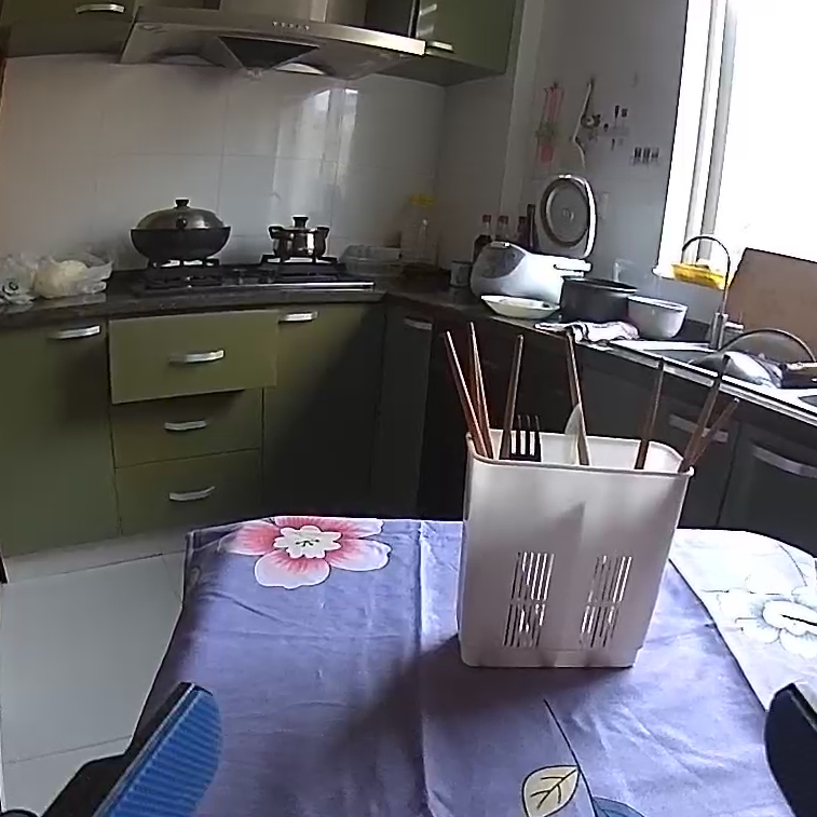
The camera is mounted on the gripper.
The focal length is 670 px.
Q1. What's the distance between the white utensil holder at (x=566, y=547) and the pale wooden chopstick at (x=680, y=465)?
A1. Roughly 9.7 cm.

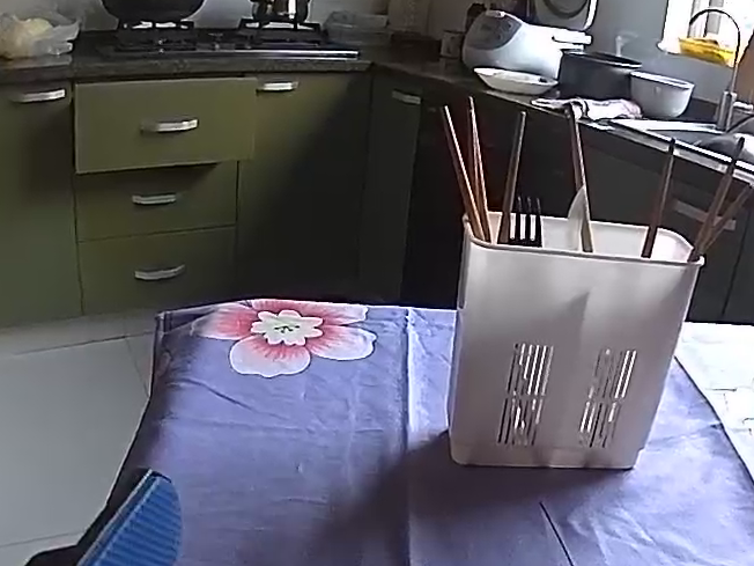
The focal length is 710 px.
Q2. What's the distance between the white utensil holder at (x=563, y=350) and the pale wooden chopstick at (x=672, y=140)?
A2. Roughly 87.4 cm.

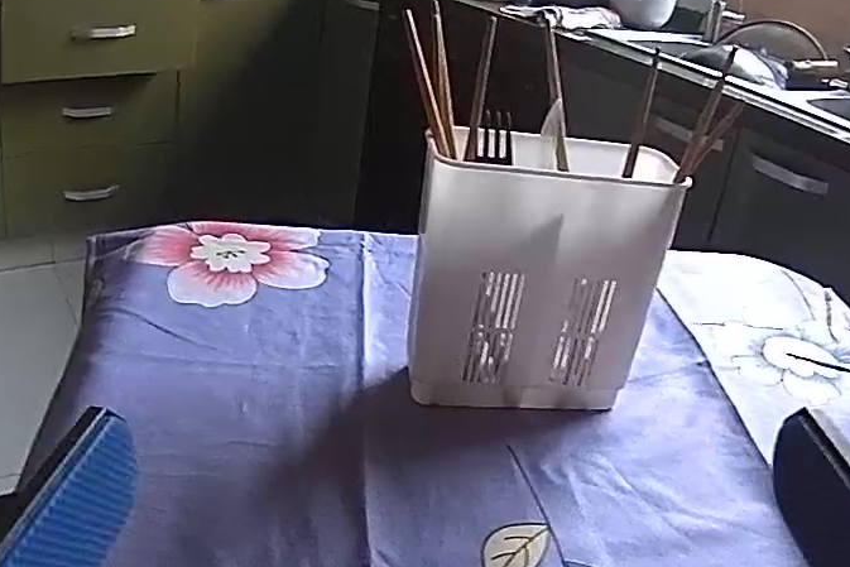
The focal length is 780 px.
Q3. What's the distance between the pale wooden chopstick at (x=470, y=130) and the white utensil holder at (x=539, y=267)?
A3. Roughly 8.8 cm.

